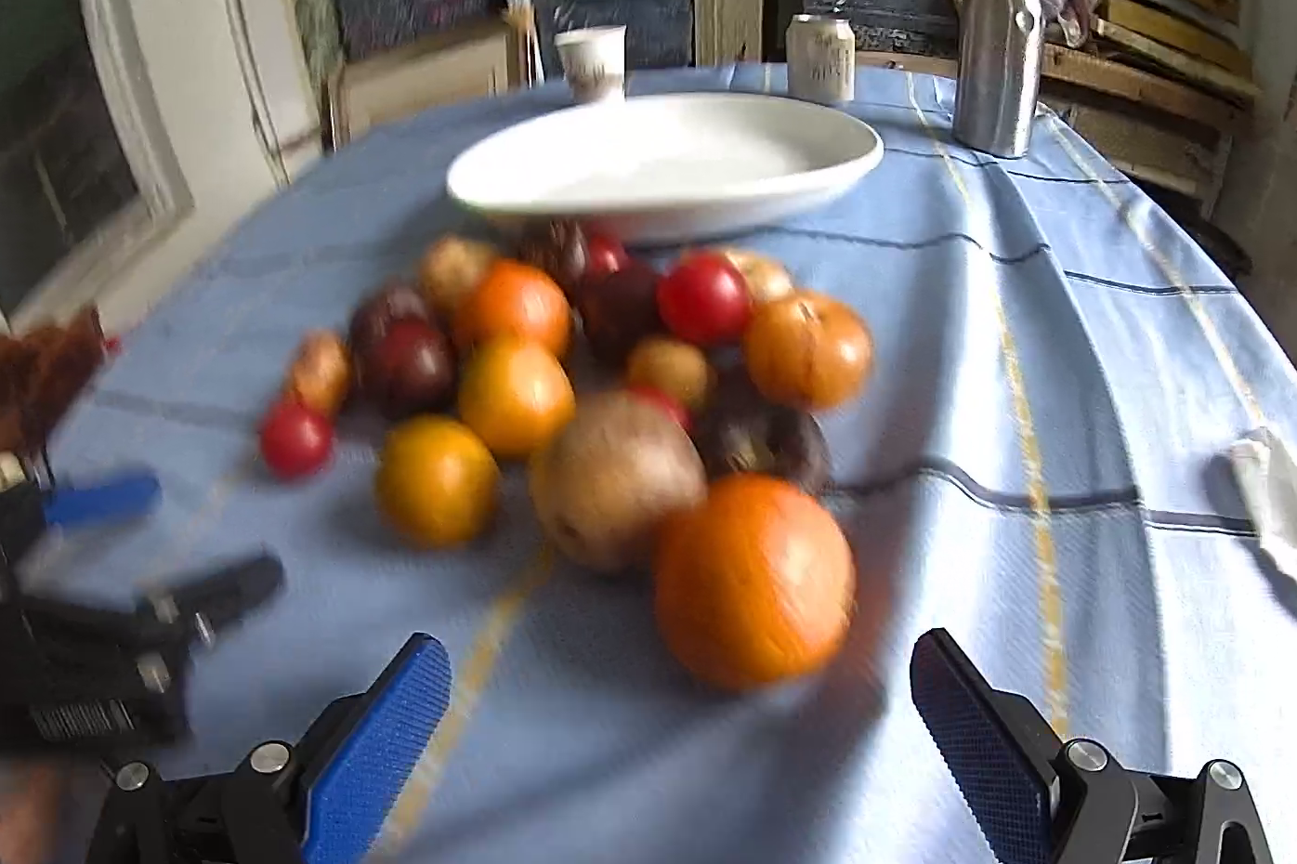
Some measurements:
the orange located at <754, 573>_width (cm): 4.1
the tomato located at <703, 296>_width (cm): 2.9
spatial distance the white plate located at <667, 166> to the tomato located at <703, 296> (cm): 21.8
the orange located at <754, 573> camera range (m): 0.106
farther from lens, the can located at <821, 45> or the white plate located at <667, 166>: can
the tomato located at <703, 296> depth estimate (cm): 17.4
